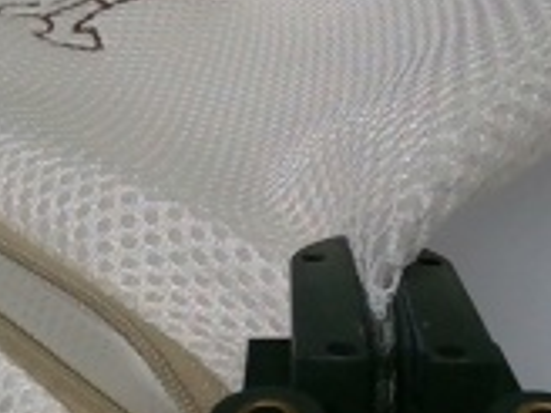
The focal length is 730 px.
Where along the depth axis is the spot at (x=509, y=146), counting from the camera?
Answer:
12.2 centimeters.
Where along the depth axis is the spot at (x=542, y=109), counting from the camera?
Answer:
12.7 centimeters.
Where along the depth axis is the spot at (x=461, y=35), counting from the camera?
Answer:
16.5 centimeters.
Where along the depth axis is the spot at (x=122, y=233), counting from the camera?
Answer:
13.1 centimeters.
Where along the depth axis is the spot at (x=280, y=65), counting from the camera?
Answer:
22.0 centimeters.
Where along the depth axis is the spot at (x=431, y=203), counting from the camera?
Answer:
11.2 centimeters.
